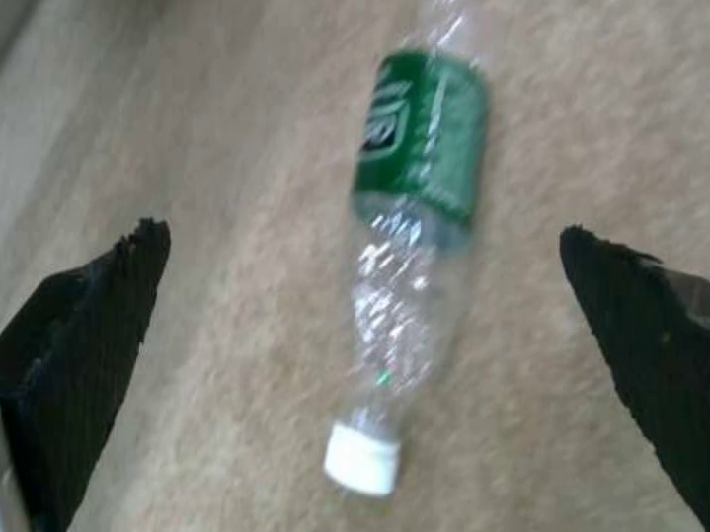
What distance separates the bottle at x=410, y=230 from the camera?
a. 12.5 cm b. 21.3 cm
b
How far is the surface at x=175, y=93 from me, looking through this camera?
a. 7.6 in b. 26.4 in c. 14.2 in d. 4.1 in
c
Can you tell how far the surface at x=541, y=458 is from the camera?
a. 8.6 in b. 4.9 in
a
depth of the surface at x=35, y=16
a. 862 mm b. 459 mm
b
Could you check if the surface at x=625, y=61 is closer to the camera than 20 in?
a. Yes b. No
a
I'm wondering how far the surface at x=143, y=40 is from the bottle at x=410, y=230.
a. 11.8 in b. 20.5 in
a
